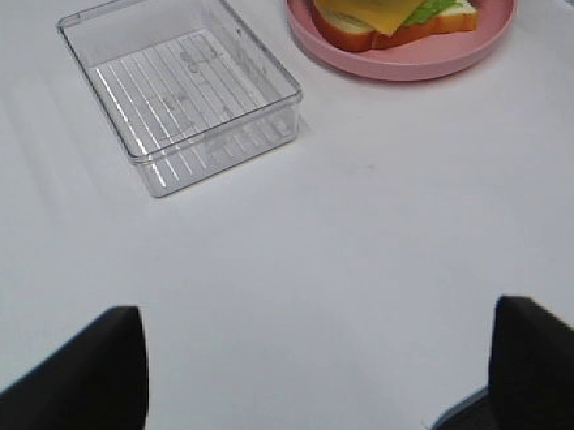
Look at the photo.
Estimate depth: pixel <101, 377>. Measured from the camera, pixel <101, 377> is 10.0 centimeters away.
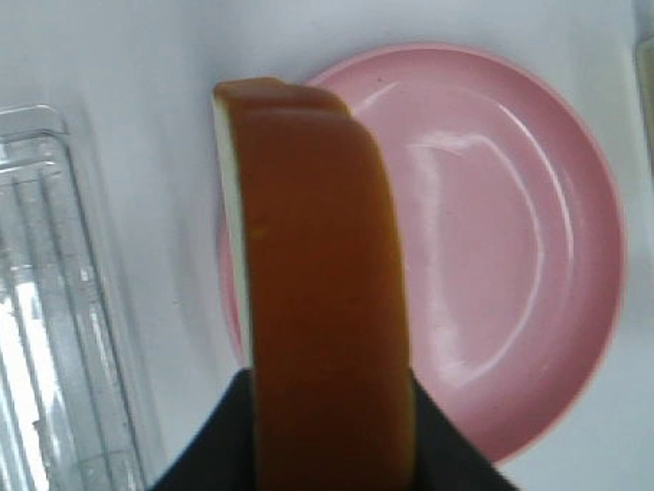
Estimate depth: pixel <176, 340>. Measured from the camera, pixel <176, 340> is 33.7 centimeters away.
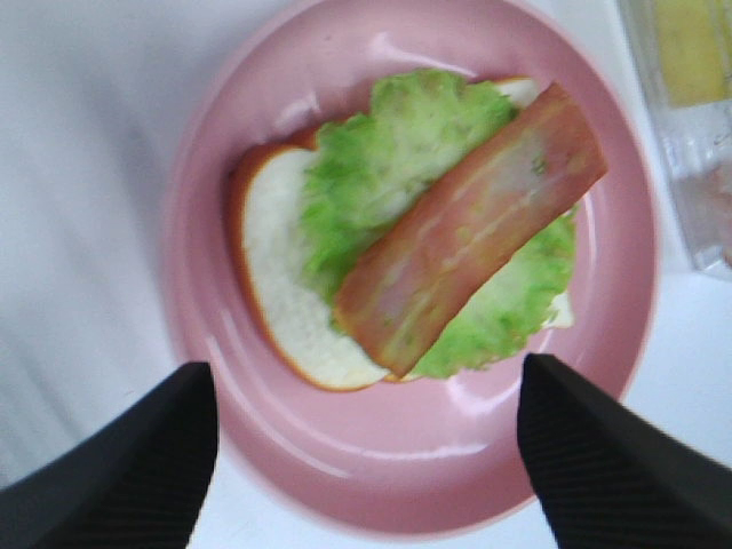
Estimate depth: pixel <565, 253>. Measured from the camera, pixel <565, 253> is 23.3 centimeters away.
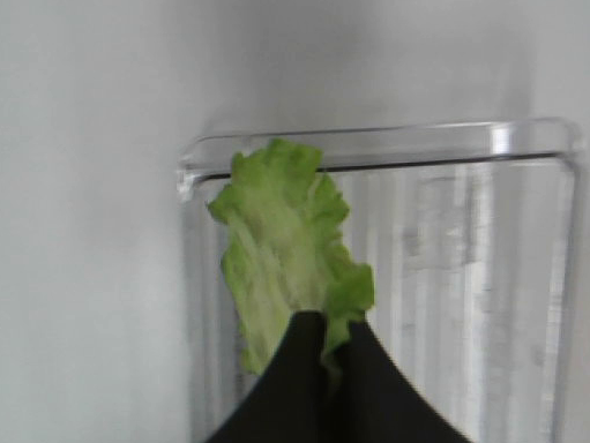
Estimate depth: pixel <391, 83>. Measured from the camera, pixel <391, 83> is 22.3 centimeters away.
